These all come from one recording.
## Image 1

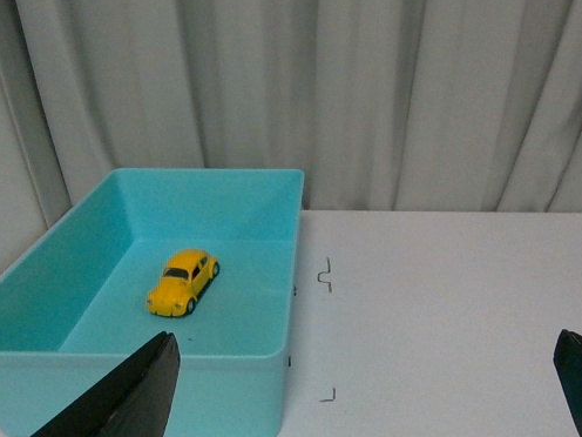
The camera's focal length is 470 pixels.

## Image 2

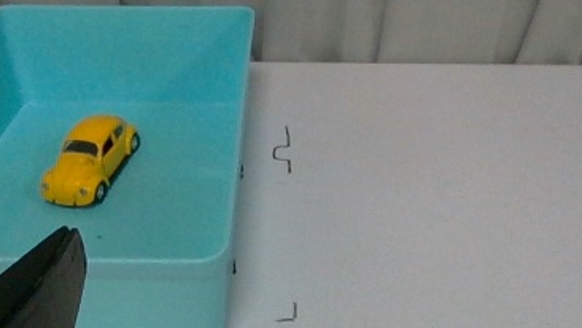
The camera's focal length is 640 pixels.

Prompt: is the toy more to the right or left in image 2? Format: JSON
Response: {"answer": "left"}

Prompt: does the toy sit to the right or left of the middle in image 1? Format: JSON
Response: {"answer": "left"}

